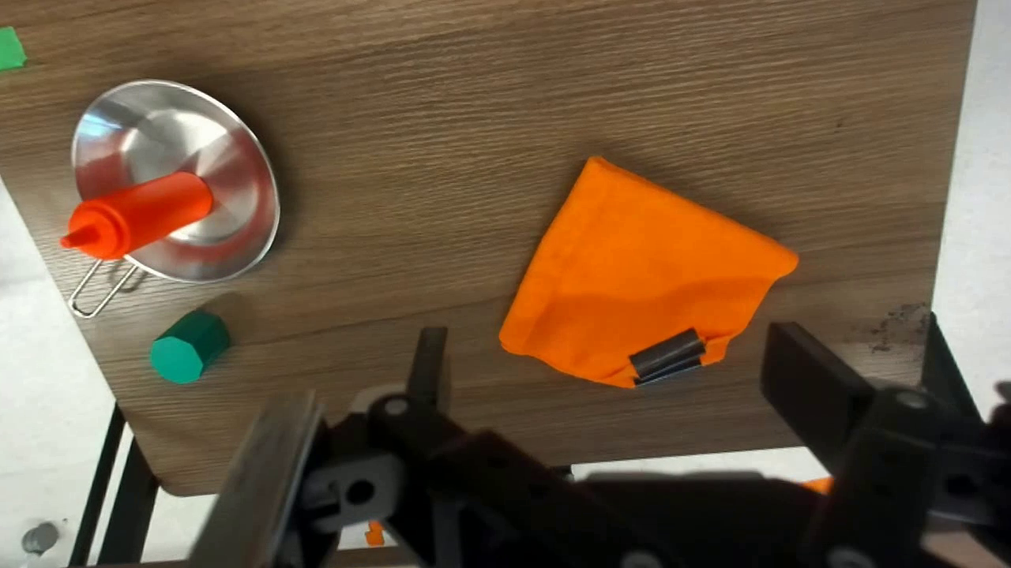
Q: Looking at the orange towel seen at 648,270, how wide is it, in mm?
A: I'd estimate 141 millimeters.
